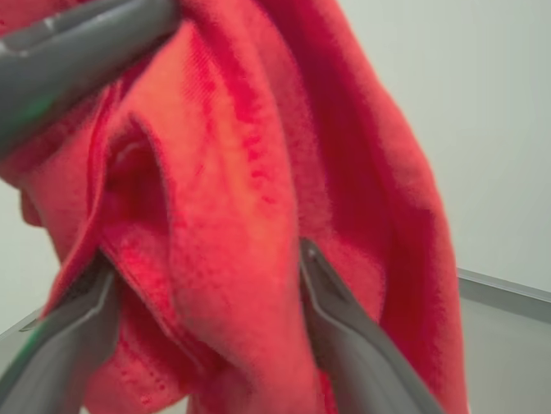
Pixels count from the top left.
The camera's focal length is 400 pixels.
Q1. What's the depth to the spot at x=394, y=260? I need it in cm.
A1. 12.6 cm, roughly.

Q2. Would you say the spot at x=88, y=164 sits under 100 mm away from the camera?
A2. yep

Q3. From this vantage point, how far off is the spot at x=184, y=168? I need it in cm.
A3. That's 7.7 cm.

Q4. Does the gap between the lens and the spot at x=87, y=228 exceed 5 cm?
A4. yep

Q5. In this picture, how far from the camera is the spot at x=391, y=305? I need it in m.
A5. I'd estimate 0.131 m.

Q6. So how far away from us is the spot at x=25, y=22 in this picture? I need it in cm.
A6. Maybe 7.9 cm.

